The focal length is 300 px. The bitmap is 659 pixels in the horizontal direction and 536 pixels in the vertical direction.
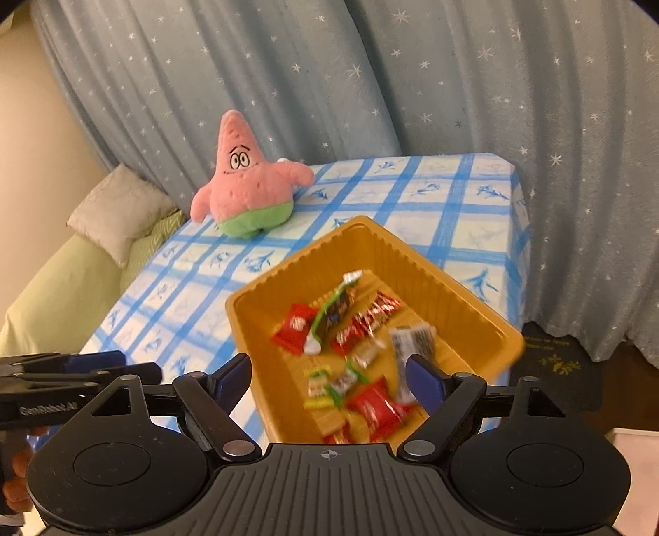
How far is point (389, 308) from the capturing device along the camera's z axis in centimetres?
34.5

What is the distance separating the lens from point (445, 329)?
11.56 inches

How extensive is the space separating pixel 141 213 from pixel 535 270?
156.8 centimetres

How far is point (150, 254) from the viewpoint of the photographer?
1.054m

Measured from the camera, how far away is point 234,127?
49.7 cm

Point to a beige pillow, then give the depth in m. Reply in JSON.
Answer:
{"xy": [120, 210], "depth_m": 1.156}

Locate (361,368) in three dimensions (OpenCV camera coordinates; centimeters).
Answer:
(3.4, 8.5, 30.6)

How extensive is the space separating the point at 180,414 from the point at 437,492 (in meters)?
0.074

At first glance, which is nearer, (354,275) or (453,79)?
(354,275)

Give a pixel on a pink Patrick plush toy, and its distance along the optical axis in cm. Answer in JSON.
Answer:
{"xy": [247, 182], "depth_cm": 51.2}

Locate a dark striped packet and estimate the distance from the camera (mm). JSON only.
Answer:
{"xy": [411, 338], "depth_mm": 295}

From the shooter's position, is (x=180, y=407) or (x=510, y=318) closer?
(x=180, y=407)

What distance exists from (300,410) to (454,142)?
648mm

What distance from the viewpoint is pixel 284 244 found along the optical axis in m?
0.544

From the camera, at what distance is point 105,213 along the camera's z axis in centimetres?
112.0

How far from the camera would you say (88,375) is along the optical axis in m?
0.143

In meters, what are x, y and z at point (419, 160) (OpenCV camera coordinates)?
(0.197, -0.268, 0.609)

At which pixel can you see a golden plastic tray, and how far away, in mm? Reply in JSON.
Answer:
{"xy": [247, 325], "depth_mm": 358}

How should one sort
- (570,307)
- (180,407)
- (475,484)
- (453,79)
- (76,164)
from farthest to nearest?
(76,164)
(570,307)
(453,79)
(180,407)
(475,484)

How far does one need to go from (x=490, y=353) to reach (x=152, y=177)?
1.547 meters

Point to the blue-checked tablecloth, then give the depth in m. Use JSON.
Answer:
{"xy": [452, 206], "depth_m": 0.456}

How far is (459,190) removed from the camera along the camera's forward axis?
0.481 m
